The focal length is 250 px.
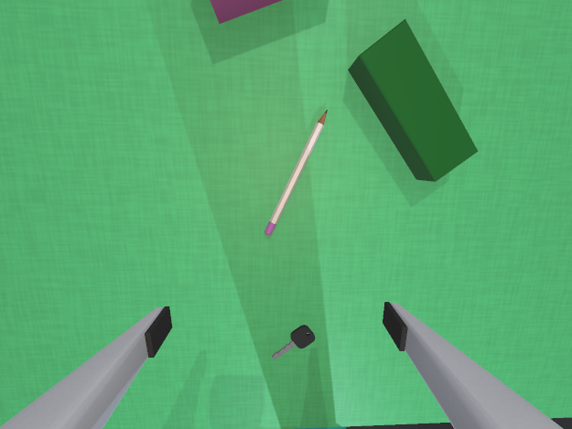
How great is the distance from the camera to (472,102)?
0.734 feet

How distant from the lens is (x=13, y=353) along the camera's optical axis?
0.837ft

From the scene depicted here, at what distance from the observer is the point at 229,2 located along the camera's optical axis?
0.602 ft

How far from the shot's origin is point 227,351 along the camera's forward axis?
0.264 metres

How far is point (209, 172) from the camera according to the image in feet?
0.745

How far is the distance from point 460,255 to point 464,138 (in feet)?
0.400

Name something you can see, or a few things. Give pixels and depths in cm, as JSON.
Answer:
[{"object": "key", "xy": [297, 340], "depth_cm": 26.1}, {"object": "pencil", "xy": [296, 175], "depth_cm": 22.4}, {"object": "block", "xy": [412, 104], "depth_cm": 19.2}]

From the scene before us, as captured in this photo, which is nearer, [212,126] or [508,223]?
[212,126]

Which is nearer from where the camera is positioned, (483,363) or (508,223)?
(508,223)

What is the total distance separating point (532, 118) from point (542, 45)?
0.061m

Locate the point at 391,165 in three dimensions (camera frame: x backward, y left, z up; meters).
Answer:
(-0.232, -0.099, 0.046)

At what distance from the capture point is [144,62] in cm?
20.8

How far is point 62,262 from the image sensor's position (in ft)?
0.782

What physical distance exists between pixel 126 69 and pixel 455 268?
358 millimetres

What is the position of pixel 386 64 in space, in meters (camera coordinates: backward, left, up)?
(-0.186, -0.076, 0.112)

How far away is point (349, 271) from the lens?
251 millimetres

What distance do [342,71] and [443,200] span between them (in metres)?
0.154
